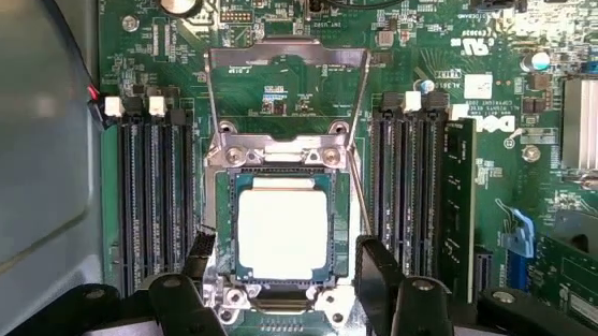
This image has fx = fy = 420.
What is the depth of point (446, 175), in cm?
19.7
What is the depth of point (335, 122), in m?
0.205
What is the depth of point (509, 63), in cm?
20.2
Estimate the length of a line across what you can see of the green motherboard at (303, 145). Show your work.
Real size ≈ 22.6 cm
Opposite edges: (102, 147), (563, 143)
Apparent size = √((563 − 102)² + (147 − 143)²) = 461 px
